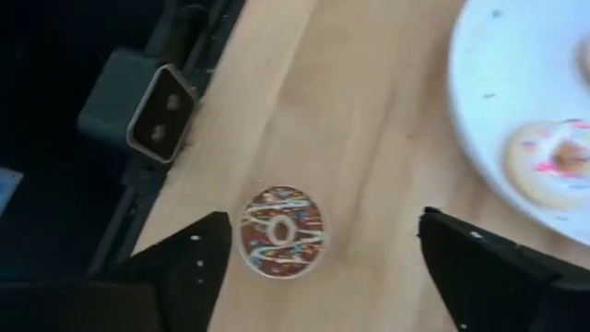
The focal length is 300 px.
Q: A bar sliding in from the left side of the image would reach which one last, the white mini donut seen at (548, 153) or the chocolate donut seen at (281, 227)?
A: the white mini donut
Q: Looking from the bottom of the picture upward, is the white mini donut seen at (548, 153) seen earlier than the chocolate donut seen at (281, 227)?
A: no
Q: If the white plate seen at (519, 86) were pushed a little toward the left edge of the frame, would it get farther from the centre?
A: no
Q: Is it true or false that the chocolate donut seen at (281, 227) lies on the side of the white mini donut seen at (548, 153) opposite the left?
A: false
